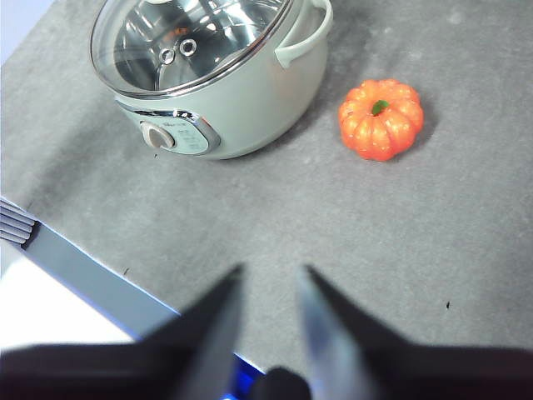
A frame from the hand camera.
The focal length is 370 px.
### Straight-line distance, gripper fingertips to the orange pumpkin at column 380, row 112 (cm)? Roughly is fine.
27 cm.

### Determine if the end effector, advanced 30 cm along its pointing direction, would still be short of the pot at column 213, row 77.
No.

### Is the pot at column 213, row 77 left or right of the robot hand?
Left.

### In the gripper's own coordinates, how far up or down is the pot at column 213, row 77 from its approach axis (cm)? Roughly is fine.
Up by 5 cm.

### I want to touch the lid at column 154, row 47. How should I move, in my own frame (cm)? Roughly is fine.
Left by 15 cm, up by 8 cm, forward by 40 cm.

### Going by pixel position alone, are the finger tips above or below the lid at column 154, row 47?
Below.

